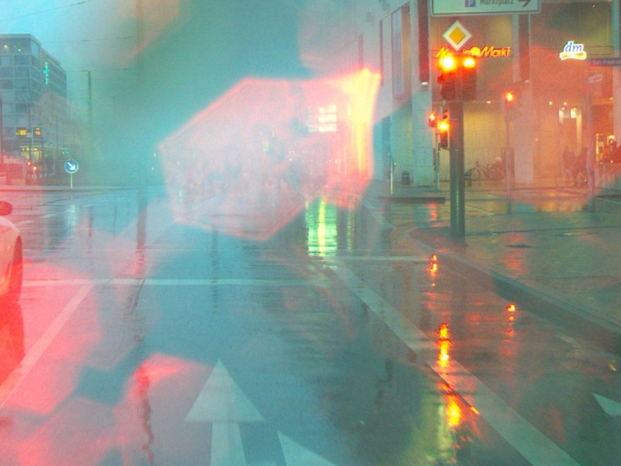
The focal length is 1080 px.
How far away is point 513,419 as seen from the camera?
658 centimetres

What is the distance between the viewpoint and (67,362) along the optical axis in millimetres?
8194

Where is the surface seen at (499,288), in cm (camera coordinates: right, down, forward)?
(228, 63, 1328)

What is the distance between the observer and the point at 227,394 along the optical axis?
23.9ft

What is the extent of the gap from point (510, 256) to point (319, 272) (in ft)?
168

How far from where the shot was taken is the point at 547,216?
2056 cm

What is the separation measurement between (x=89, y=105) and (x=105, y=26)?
3.53 meters

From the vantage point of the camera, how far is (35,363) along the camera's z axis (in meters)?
8.30

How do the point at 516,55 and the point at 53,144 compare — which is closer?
the point at 53,144

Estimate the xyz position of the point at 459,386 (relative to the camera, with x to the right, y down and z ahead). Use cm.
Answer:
(100, 99, 748)

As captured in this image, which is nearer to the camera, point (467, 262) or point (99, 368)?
point (99, 368)

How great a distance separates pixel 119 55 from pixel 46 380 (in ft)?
138

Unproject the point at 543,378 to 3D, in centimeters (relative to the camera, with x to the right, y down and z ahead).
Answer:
(431, 254, 2050)

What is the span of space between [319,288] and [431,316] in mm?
46175

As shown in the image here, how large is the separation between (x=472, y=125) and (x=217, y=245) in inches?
670

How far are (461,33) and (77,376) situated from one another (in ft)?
46.8

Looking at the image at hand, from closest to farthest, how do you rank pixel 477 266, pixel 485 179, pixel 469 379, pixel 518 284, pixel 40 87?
pixel 469 379
pixel 518 284
pixel 477 266
pixel 40 87
pixel 485 179

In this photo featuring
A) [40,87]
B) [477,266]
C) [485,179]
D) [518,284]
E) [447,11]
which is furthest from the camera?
[485,179]

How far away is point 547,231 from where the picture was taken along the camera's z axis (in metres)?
20.7

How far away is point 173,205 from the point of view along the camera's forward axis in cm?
4923

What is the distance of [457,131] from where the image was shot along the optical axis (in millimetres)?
61403

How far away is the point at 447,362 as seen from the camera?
27.6 ft
